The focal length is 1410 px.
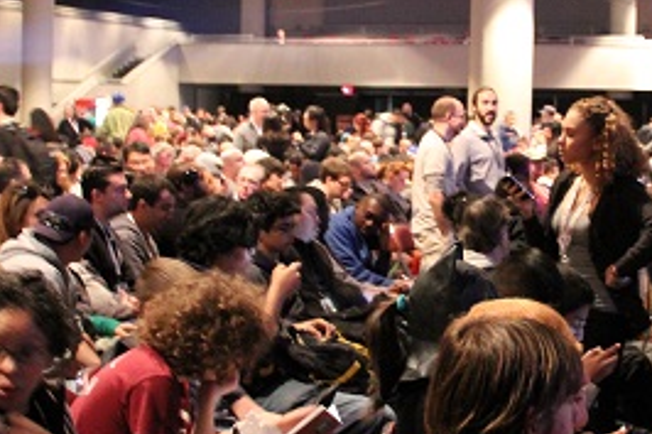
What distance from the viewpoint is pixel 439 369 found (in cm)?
245

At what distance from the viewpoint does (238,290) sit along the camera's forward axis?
389 cm

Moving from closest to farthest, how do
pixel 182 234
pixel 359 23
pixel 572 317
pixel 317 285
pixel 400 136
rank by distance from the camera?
pixel 572 317 → pixel 182 234 → pixel 317 285 → pixel 400 136 → pixel 359 23

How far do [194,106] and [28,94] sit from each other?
885 centimetres

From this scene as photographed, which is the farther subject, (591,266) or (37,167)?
(37,167)

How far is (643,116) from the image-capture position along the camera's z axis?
28453mm

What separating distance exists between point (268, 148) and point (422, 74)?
1695 cm

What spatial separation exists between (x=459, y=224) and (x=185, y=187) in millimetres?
2735

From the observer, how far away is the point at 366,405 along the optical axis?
16.5ft

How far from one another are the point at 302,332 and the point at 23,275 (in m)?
2.94

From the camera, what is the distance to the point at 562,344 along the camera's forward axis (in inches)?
96.1

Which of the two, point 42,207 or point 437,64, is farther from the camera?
point 437,64

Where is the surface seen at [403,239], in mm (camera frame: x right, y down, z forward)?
(513, 147, 9410)

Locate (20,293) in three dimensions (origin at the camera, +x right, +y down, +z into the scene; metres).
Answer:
(-0.67, 0.17, 3.26)

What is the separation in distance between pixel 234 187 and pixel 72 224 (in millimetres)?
5094

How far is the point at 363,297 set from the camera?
733 cm

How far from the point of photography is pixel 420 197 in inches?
353

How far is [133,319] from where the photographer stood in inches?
250

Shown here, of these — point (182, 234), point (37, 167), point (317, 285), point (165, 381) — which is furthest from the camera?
point (37, 167)

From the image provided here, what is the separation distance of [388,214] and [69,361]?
470cm

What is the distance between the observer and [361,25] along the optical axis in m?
33.9

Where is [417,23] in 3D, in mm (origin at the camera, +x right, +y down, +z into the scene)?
(2162, -4570, 33308)

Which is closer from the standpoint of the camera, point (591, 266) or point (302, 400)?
point (302, 400)
